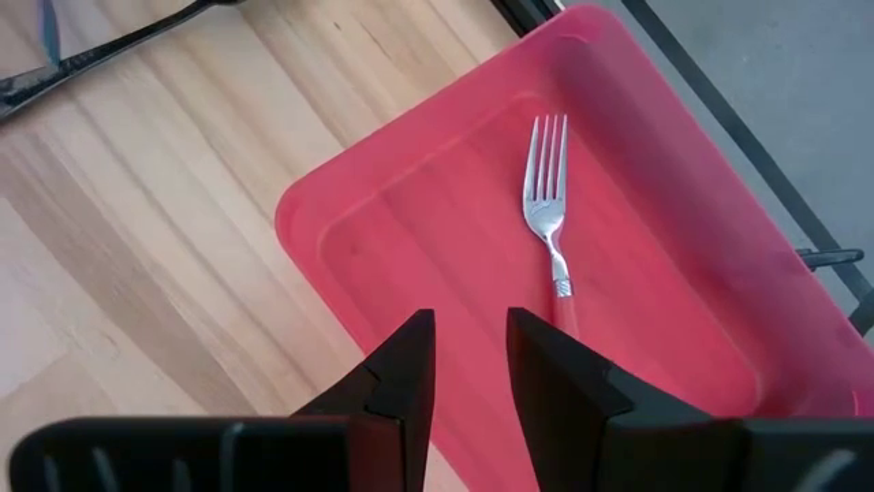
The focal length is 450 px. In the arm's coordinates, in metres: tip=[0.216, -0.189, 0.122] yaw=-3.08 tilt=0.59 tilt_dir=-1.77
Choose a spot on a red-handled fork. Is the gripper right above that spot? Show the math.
Red-handled fork: pixel (552, 234)
Where the gripper would land: (412, 333)
Error right in the picture ≈ 0.078 m
Error up in the picture ≈ 0.055 m
Picture right, in the arm's axes = (cos(yaw), sin(yaw)) = (cos(-3.08), sin(-3.08)) = (-0.998, -0.062)
Picture up, in the arm's axes = (-sin(yaw), cos(yaw)) = (0.062, -0.998)
Move = error right × picture right + error up × picture up = 0.078 × (-0.998, -0.062) + 0.055 × (0.062, -0.998) = (-0.074, -0.060) m
New position = tip + move = (0.216, -0.189) + (-0.074, -0.060) = (0.142, -0.249) m
Length of the move = √((-0.074)² + (-0.060)²) = 0.095 m
Lined up (within 0.02 m)? 0.095 ≥ 0.02, so no
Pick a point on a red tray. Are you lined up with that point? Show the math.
Red tray: pixel (409, 205)
Where the gripper would land: (412, 333)
Error right in the picture ≈ -0.004 m
Error up in the picture ≈ 0.068 m
Picture right, in the arm's axes = (cos(yaw), sin(yaw)) = (cos(-3.08), sin(-3.08)) = (-0.998, -0.062)
Picture up, in the arm's axes = (-sin(yaw), cos(yaw)) = (0.062, -0.998)
Move = error right × picture right + error up × picture up = -0.004 × (-0.998, -0.062) + 0.068 × (0.062, -0.998) = (0.008, -0.068) m
New position = tip + move = (0.216, -0.189) + (0.008, -0.068) = (0.224, -0.257) m
Length of the move = √(0.008² + (-0.068)²) = 0.068 m
Lined up (within 0.02 m)? 0.068 ≥ 0.02, so no
